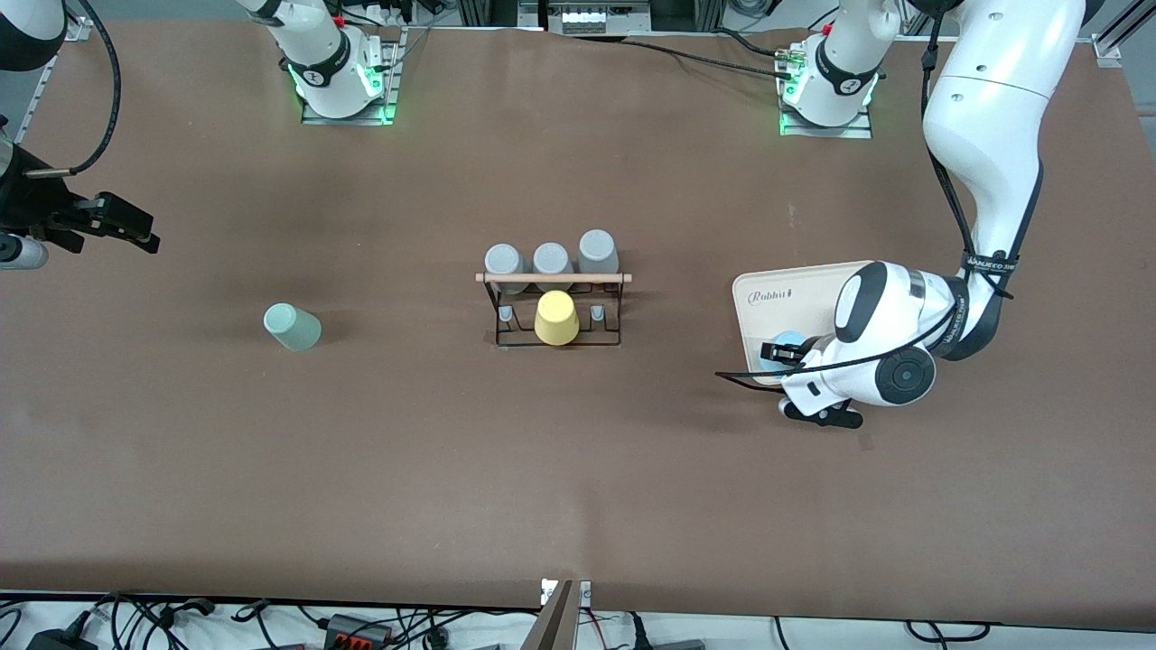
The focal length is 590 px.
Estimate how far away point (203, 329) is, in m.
1.117
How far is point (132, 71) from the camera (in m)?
1.309
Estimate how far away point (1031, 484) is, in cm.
102.4
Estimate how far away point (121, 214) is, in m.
0.629
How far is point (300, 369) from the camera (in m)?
1.092
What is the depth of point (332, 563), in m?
0.981
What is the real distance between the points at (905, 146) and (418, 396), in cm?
111.9
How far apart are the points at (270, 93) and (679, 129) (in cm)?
89.5
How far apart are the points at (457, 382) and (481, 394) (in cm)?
5.1
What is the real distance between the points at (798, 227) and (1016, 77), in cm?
58.9
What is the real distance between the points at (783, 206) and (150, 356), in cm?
125.8
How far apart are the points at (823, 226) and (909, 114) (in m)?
0.358
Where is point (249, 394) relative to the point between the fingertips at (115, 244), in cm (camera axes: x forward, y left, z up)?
37.1, 4.5, -22.5
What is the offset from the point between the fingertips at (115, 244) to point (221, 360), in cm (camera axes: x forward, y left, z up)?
39.2, 10.9, -16.3
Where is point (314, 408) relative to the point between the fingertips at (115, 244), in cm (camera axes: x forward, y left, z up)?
36.0, -7.8, -24.8
